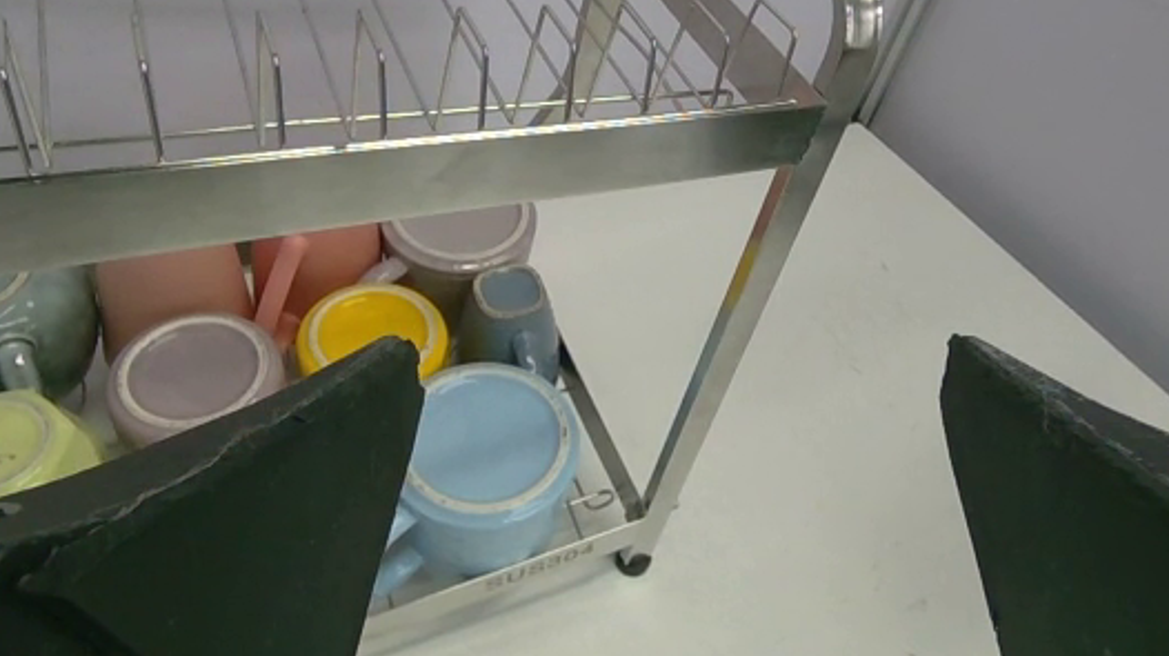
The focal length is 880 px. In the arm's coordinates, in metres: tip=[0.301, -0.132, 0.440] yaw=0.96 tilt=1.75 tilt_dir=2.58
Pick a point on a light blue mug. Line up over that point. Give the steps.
Light blue mug: at (492, 470)
Going straight down, the gripper lands: below the picture
Error right in the picture ≈ -0.034 m
Error up in the picture ≈ 0.167 m
Picture right, in the arm's axes = (cos(yaw), sin(yaw)) = (cos(0.96), sin(0.96)) = (0.574, 0.819)
Picture up, in the arm's axes = (-sin(yaw), cos(yaw)) = (-0.819, 0.574)
Move = error right × picture right + error up × picture up = -0.034 × (0.574, 0.819) + 0.167 × (-0.819, 0.574) = (-0.156, 0.068) m
New position = tip + move = (0.301, -0.132) + (-0.156, 0.068) = (0.145, -0.064) m
Length of the move = √((-0.156)² + 0.068²) = 0.170 m
Lined up before moving (within 0.02 m)? 0.170 ≥ 0.02, so no
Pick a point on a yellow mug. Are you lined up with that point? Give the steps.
Yellow mug: at (363, 314)
Going straight down, the gripper lands: below the picture
Error right in the picture ≈ -0.125 m
Error up in the picture ≈ 0.253 m
Picture right, in the arm's axes = (cos(yaw), sin(yaw)) = (cos(0.96), sin(0.96)) = (0.574, 0.819)
Picture up, in the arm's axes = (-sin(yaw), cos(yaw)) = (-0.819, 0.574)
Move = error right × picture right + error up × picture up = -0.125 × (0.574, 0.819) + 0.253 × (-0.819, 0.574) = (-0.279, 0.043) m
New position = tip + move = (0.301, -0.132) + (-0.279, 0.043) = (0.022, -0.089) m
Length of the move = √((-0.279)² + 0.043²) = 0.282 m
Lined up (within 0.02 m)? 0.282 ≥ 0.02, so no
